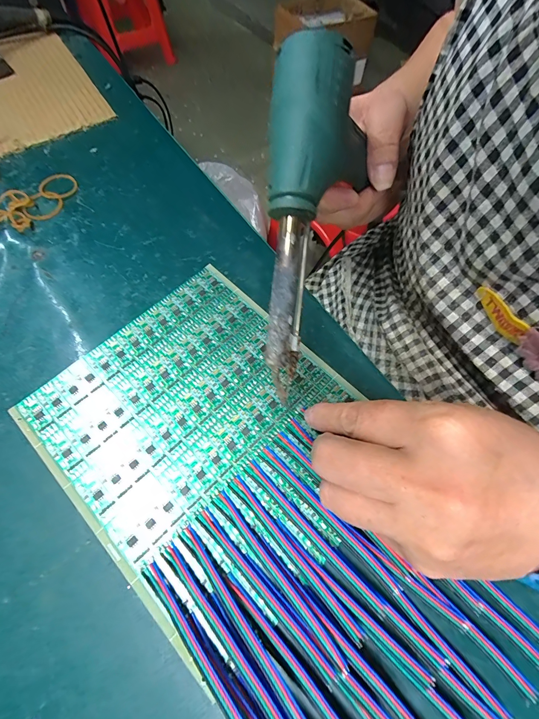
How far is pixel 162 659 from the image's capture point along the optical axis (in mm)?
159

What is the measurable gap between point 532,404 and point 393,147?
0.595ft

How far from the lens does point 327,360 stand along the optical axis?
0.740ft

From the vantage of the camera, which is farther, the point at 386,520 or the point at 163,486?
the point at 163,486

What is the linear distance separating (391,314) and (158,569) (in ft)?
0.77

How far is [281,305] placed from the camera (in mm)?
183

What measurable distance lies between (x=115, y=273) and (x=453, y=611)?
298 millimetres

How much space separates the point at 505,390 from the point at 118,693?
0.26 meters

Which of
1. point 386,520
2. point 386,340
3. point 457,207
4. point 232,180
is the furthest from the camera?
point 232,180

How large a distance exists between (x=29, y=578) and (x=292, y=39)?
30.9 cm

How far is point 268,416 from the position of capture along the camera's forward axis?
20.8 cm

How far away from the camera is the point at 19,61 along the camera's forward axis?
1.207 ft

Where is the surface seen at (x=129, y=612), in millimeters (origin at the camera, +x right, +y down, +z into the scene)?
(-71, 128, 167)

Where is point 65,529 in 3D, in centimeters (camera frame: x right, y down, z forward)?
(-11.3, 9.4, 18.2)

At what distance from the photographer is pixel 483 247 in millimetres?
173

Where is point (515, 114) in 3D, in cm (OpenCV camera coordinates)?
(10.7, -10.7, 14.4)

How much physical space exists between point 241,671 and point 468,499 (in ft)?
0.43

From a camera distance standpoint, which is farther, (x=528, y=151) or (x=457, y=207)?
(x=457, y=207)

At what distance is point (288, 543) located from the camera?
17.9cm

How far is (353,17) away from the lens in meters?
1.53

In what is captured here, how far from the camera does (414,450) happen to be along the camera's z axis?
0.427 ft

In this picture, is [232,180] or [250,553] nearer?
[250,553]

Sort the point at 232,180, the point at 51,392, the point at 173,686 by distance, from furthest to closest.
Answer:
the point at 232,180 → the point at 51,392 → the point at 173,686
